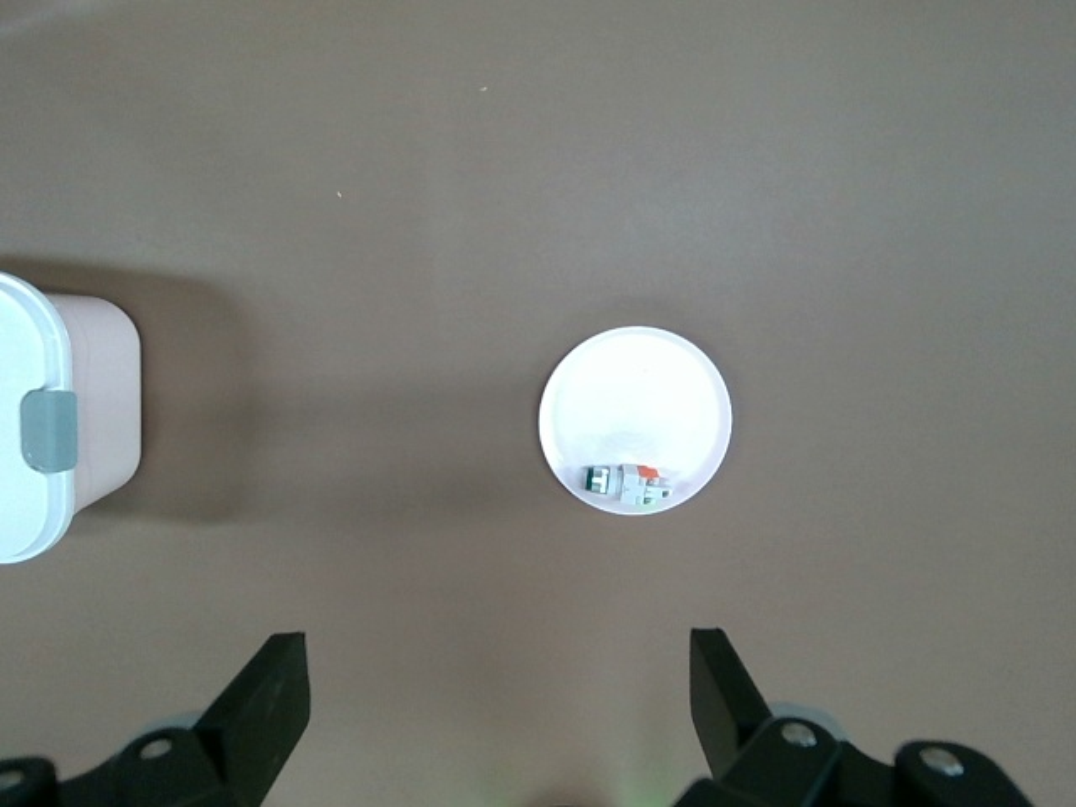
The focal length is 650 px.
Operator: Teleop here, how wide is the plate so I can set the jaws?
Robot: 0.186 m
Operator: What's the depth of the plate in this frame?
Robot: 0.631 m
